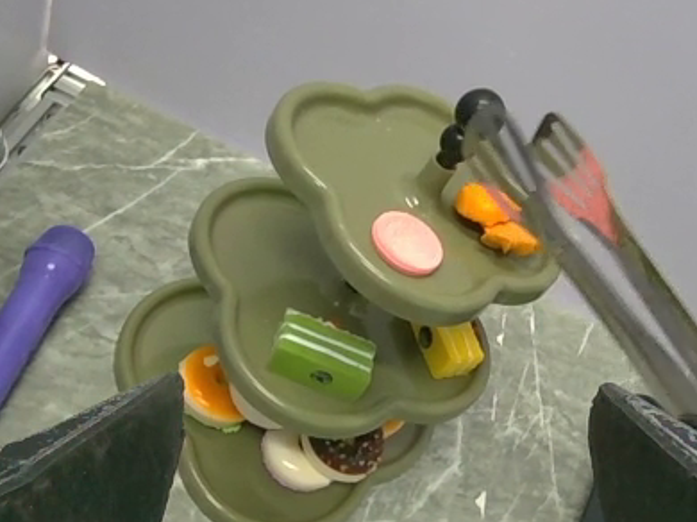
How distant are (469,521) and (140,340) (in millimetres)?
325

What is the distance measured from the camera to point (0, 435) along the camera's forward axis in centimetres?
51.3

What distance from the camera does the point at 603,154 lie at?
685mm

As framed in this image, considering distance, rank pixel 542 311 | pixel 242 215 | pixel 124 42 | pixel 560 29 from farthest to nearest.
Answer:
pixel 542 311
pixel 124 42
pixel 560 29
pixel 242 215

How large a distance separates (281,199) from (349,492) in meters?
0.245

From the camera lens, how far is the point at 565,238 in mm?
294

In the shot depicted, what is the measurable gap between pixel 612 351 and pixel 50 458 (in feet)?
2.657

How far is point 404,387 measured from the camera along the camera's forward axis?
1.594 feet

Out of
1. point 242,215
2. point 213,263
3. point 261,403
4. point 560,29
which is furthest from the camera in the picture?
point 560,29

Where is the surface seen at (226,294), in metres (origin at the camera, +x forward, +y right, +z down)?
(0.467, -0.079, 0.022)

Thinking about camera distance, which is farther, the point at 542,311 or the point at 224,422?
the point at 542,311

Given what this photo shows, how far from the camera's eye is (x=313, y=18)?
667mm

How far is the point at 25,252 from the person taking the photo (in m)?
0.571

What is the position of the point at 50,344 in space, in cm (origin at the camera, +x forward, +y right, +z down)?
(56.8, -23.3, 6.6)

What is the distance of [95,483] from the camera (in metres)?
0.111

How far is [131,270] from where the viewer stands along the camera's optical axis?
63.6cm

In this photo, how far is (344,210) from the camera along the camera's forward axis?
0.399 meters

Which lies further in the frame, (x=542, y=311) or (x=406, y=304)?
(x=542, y=311)

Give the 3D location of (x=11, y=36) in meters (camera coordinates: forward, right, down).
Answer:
(0.675, -0.304, -0.202)

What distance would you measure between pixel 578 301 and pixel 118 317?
0.515m

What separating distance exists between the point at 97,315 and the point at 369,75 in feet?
1.095

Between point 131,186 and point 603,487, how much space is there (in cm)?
62.8

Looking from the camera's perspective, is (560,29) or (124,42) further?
(124,42)
